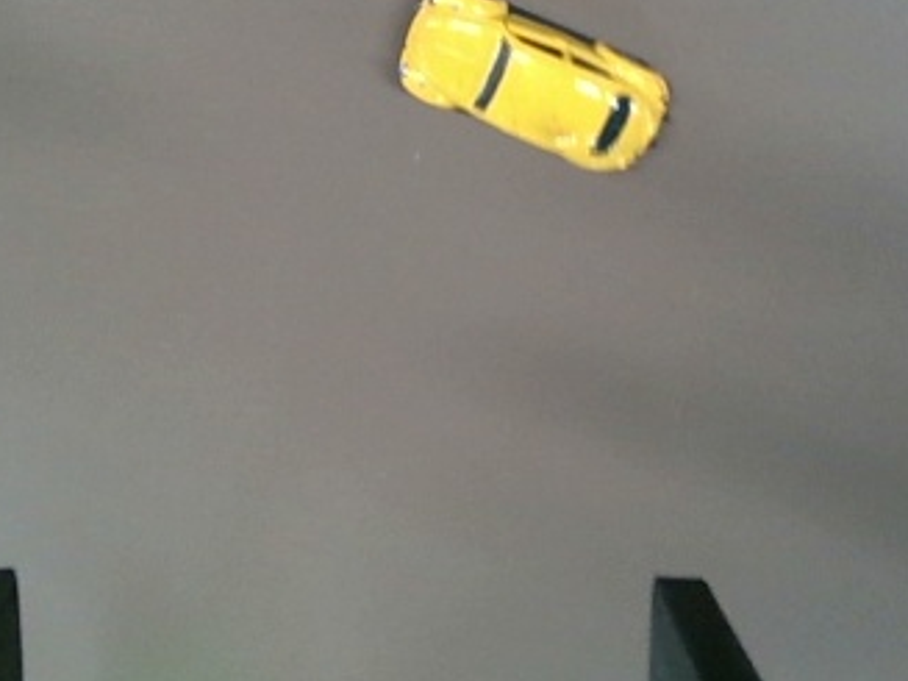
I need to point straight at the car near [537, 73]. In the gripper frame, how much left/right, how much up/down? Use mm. 59 millimetres right and 81 millimetres up
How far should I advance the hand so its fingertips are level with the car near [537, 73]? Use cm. 25.2 centimetres
